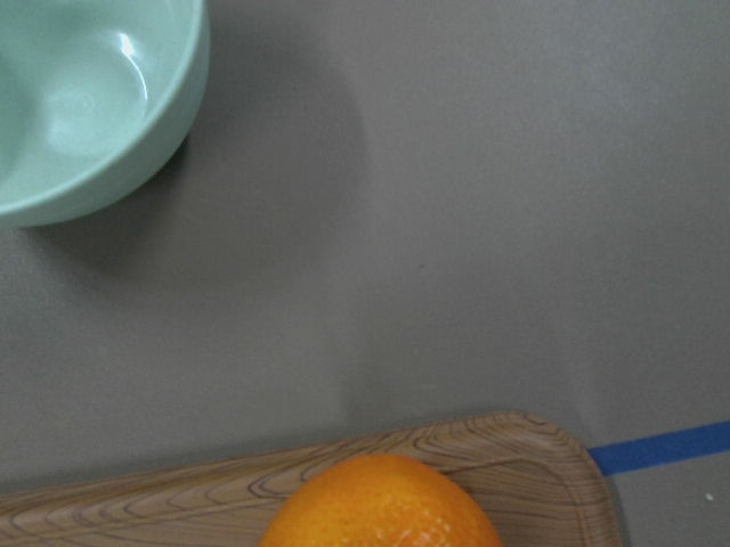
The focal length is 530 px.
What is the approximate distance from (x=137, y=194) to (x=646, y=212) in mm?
200

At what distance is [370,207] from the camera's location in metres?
0.21

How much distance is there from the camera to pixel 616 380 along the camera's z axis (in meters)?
0.19

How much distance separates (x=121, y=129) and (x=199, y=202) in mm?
42

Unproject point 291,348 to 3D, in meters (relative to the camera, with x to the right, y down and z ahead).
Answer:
(-0.028, 0.027, 0.198)

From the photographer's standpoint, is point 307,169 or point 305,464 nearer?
point 305,464

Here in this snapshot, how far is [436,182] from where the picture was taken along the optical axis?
0.690 feet

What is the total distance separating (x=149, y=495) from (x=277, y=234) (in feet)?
0.34

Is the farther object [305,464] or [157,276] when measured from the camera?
[157,276]

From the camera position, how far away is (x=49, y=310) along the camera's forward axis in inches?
8.01

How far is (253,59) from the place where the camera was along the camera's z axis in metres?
0.22

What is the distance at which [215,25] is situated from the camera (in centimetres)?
22.8

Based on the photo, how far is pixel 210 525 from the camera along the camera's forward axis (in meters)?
0.17

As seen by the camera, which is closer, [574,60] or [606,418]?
[606,418]

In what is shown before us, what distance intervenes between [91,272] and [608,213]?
202mm

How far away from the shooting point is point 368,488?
13.8cm

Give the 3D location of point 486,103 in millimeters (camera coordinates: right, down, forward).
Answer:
(49, -71, 217)

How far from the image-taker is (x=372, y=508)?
5.24 inches

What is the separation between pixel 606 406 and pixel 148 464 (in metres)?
0.17

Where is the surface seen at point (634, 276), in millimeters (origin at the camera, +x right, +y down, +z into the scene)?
(101, 0, 200)

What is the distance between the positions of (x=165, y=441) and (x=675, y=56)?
0.25m
